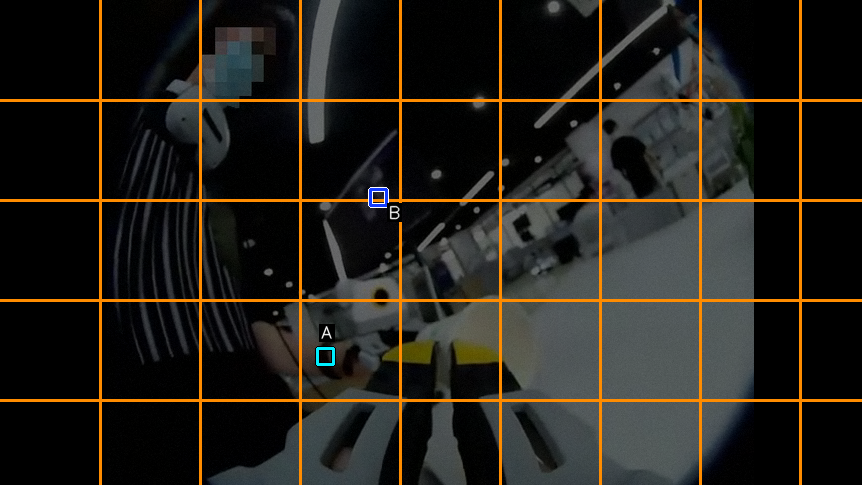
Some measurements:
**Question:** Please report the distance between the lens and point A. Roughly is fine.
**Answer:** 0.3 m

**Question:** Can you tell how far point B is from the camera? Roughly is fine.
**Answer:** 0.7 m

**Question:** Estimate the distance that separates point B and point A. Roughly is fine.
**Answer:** 0.6 m

